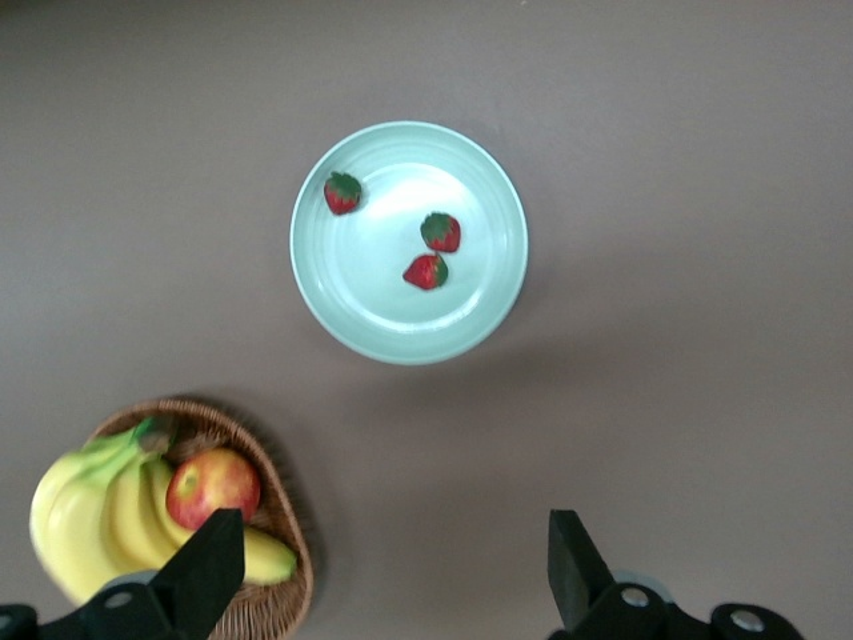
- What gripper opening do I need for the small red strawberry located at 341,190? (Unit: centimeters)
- 2.9 centimeters wide.
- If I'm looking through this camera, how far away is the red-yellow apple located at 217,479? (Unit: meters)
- Depth: 0.445 meters.
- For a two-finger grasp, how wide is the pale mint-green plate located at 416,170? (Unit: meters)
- It measures about 0.196 meters.
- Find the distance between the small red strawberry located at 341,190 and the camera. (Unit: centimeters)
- It's 41.6 centimeters away.
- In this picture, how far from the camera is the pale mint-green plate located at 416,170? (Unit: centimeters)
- About 43.3 centimeters from the camera.
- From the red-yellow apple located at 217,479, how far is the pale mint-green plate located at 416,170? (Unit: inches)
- I get 12.4 inches.
